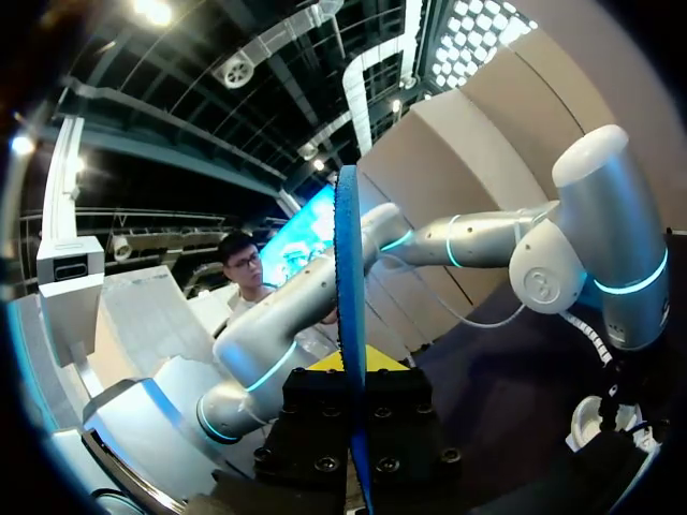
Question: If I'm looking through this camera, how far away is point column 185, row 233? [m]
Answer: 5.01

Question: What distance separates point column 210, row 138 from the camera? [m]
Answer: 3.88

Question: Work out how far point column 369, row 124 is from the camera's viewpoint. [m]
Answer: 6.34

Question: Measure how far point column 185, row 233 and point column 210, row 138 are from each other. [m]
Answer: 2.77

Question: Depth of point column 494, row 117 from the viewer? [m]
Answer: 1.50

